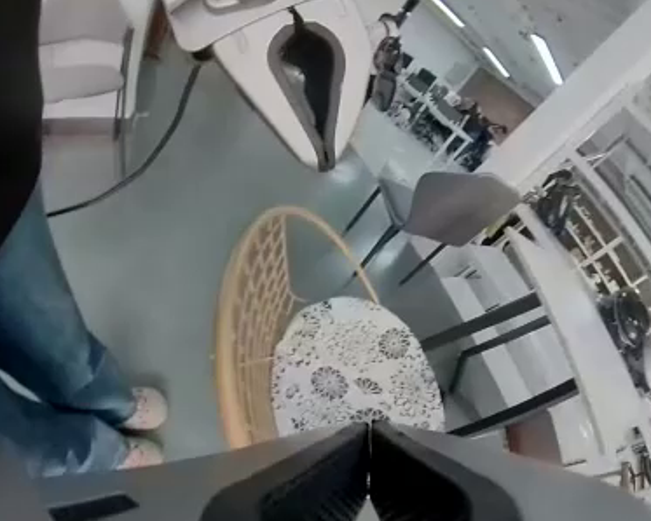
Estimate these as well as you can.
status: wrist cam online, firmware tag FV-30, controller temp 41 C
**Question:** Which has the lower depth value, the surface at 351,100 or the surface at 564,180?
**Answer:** The surface at 351,100.

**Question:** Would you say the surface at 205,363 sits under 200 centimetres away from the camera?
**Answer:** Yes.

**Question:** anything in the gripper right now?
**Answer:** No, the jaws look empty and aren't touching anything.

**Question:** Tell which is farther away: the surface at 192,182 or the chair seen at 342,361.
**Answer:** The surface at 192,182.

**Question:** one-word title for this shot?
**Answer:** Workspace

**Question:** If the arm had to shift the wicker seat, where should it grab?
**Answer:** by the rattan rim

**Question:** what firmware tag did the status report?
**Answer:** FV-30

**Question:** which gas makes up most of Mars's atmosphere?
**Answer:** carbon dioxide

